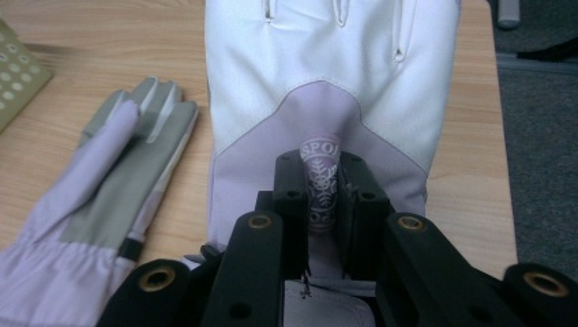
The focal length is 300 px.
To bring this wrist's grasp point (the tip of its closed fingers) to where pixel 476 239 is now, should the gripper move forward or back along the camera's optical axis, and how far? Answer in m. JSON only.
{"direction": "forward", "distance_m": 0.098}

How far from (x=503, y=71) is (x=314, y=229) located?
4.109 feet

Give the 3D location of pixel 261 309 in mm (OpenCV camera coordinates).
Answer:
(-4, 23, 47)

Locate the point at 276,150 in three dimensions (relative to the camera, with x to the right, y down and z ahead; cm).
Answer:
(-0.5, -0.5, 11.1)

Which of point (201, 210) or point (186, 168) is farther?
point (186, 168)

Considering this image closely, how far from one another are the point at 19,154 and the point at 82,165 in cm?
15.6

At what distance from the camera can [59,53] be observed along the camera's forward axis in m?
0.42

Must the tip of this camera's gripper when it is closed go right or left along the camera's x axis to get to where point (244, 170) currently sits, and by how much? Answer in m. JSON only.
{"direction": "left", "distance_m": 0.026}

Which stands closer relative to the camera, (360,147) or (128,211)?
(360,147)

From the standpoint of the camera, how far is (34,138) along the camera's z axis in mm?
335

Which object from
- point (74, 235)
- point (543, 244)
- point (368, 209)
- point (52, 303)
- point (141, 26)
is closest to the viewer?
point (368, 209)

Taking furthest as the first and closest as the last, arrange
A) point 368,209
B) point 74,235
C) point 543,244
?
point 543,244 → point 74,235 → point 368,209

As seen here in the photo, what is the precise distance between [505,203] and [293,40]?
0.21 m

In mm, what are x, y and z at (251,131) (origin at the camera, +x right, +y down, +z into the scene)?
(-14, -12, 115)

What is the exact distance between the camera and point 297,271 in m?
0.08

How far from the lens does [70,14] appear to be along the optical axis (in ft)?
1.55

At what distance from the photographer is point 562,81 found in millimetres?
981

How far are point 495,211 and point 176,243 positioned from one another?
0.816 feet

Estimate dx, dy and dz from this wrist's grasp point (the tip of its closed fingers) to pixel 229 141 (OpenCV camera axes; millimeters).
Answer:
(-32, -15, 7)

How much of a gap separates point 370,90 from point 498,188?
0.601 feet

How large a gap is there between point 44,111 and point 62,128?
4.9cm

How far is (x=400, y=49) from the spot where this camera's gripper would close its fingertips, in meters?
0.06

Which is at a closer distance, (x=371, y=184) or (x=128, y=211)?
(x=371, y=184)

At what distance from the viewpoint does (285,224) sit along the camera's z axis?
0.08 metres

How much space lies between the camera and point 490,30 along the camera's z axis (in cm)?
31.3

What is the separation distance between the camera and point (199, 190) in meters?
0.27

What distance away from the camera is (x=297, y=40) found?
0.10 m
